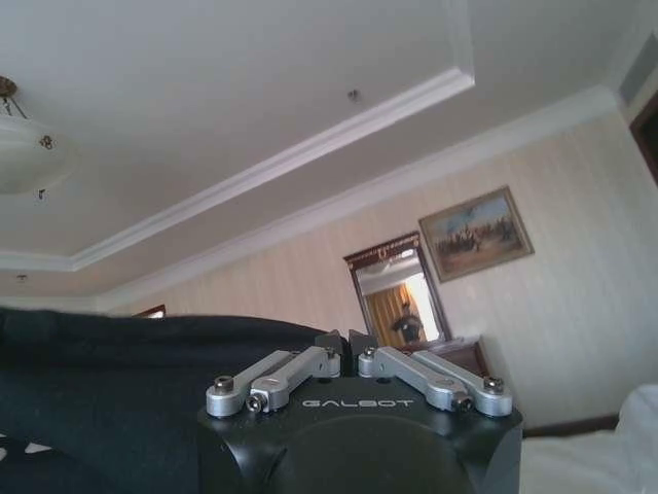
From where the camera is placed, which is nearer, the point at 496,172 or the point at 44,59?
the point at 44,59

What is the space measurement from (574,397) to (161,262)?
403.9 cm

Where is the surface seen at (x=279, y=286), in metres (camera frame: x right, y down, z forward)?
(-0.460, 0.382, 4.112)

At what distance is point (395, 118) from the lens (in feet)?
9.160

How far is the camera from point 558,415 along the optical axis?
305.0 cm

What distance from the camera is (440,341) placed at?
3.425 m

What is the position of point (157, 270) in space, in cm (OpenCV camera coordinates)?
(-191.8, 24.3, 462.9)

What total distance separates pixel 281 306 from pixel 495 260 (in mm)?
2053

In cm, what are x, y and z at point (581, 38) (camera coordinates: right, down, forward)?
(158.2, -129.5, 245.9)

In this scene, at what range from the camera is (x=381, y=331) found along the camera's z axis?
11.790ft

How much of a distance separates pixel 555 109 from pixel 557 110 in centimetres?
1.8

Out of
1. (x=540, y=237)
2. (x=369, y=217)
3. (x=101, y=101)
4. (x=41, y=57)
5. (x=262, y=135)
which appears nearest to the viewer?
(x=41, y=57)

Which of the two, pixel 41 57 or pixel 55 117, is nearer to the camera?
pixel 41 57

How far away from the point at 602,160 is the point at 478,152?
923mm

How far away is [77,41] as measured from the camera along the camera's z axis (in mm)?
1671

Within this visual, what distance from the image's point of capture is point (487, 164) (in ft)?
11.289

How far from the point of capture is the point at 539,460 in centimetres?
128.3

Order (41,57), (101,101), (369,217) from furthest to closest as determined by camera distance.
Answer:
(369,217), (101,101), (41,57)

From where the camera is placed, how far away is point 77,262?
3.850 meters

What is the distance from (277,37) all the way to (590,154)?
8.633 ft

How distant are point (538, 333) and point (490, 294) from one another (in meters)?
0.457

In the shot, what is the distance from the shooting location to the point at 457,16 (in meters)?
2.059

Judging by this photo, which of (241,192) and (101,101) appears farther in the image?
(241,192)
